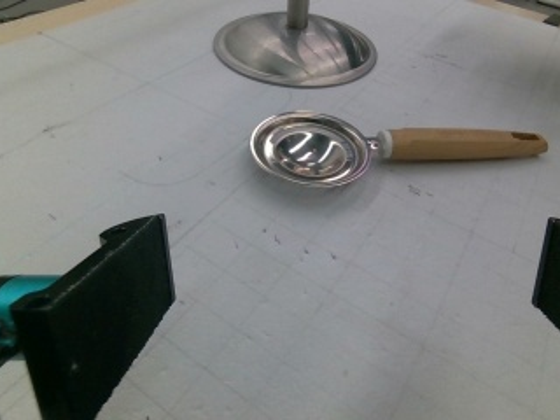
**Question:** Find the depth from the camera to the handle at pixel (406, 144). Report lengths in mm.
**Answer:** 237 millimetres.

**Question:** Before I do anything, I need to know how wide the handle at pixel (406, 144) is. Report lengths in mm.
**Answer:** About 18 millimetres, judging by the image.

